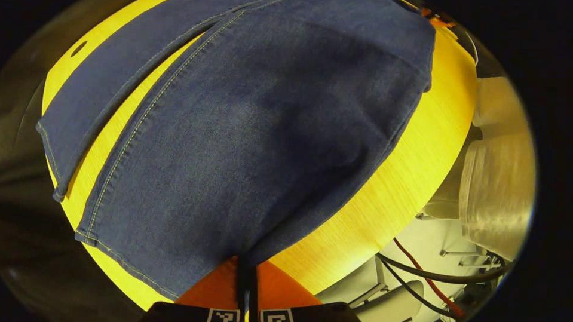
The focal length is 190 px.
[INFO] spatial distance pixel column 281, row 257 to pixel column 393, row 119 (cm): 15.3
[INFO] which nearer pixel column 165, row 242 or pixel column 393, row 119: pixel column 165, row 242
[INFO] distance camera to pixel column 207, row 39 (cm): 13.0
